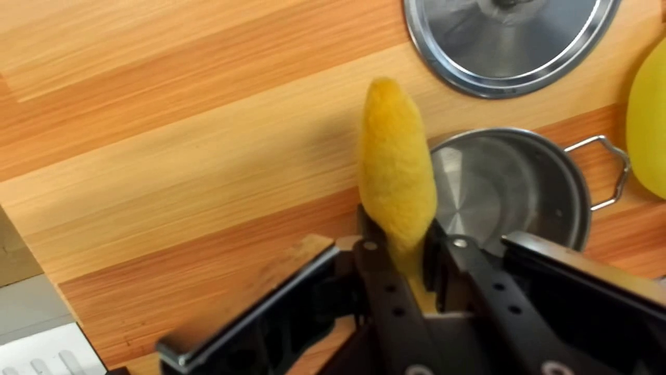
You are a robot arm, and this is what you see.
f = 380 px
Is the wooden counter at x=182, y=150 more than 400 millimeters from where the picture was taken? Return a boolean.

false

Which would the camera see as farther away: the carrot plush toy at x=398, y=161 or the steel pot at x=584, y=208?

the steel pot

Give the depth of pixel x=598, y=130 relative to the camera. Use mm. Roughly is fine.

195 millimeters

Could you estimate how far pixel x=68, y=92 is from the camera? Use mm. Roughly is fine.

179 millimeters

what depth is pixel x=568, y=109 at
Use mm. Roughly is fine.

191 millimeters

